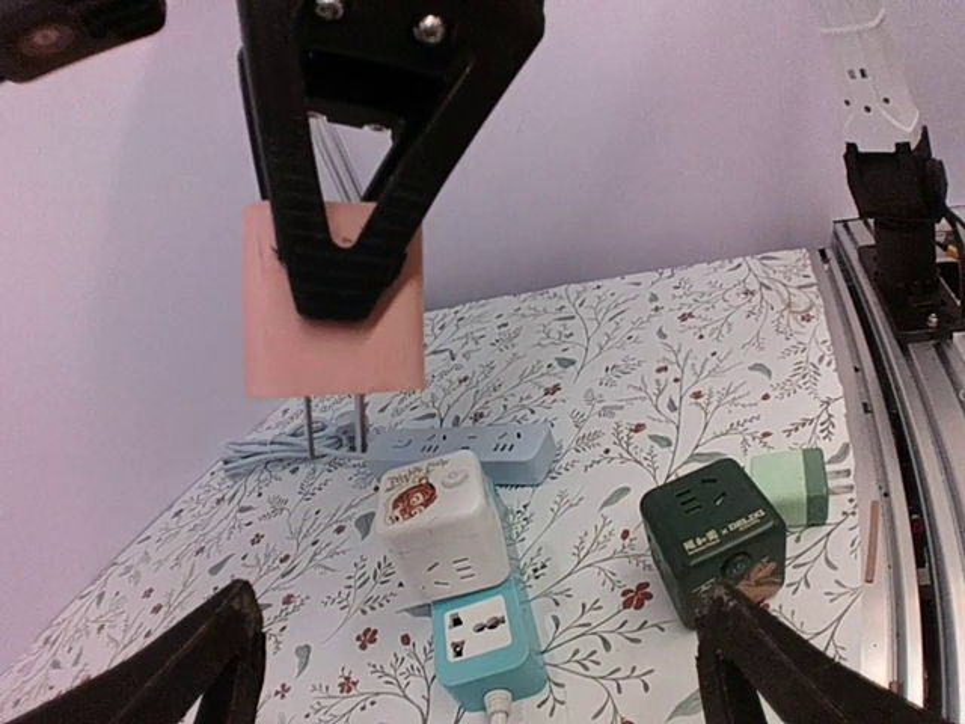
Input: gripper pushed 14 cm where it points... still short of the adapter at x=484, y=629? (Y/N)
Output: N
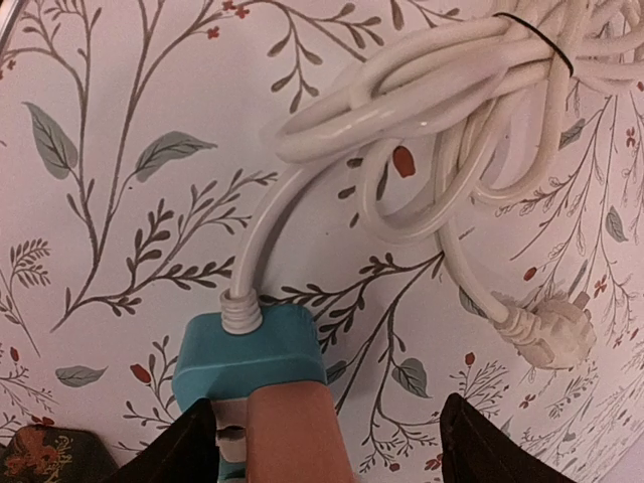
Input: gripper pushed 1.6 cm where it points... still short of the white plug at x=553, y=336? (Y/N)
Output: Y
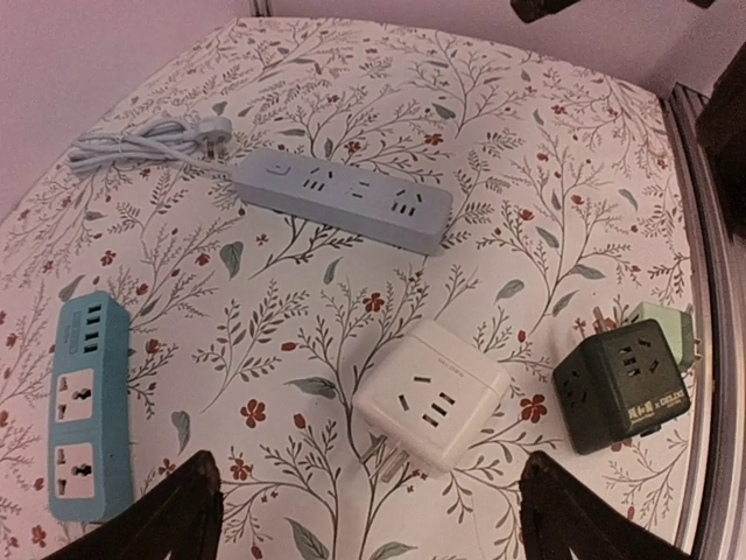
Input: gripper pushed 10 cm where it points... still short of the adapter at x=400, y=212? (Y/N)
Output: Y
